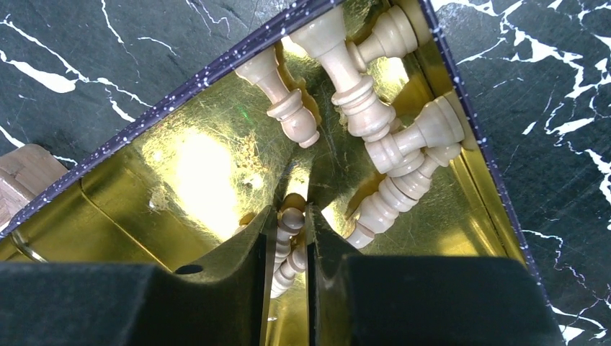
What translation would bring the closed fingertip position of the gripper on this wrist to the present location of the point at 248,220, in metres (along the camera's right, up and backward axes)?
(-0.022, -0.005, -0.012)

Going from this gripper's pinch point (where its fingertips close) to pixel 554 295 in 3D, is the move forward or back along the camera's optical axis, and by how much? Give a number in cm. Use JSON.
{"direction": "forward", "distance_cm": 2.7}

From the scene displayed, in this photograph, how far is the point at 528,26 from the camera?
11.0 centimetres

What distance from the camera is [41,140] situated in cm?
15.3

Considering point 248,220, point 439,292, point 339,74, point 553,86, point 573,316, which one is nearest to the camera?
point 439,292

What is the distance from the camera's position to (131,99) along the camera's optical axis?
0.451 ft

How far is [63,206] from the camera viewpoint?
145 millimetres

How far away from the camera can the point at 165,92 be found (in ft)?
0.44

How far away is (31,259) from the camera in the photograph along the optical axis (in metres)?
0.13

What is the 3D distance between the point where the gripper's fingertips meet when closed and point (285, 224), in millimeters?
6

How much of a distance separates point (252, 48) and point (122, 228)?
14.4cm

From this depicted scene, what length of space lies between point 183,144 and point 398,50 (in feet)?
0.32

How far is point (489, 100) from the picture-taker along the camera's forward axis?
0.409ft

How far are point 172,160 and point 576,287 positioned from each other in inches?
8.88

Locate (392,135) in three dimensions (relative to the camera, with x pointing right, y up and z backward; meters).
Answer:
(0.031, 0.014, -0.111)

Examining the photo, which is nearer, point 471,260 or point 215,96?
point 471,260

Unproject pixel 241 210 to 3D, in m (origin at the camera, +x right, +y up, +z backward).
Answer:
(-0.033, -0.017, -0.158)

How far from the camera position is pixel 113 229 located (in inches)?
6.54

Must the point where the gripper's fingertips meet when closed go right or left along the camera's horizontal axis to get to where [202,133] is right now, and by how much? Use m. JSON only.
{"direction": "left", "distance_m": 0.038}

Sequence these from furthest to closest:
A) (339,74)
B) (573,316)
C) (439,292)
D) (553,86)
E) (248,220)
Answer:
(573,316)
(248,220)
(553,86)
(339,74)
(439,292)

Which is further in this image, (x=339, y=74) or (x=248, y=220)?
(x=248, y=220)

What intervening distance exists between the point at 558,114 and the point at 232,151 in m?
0.14

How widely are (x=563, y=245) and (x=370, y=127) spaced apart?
13.5cm

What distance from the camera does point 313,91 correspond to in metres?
0.12

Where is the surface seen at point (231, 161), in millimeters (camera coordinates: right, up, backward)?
(-34, 7, -144)

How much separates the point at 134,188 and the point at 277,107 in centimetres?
9.3
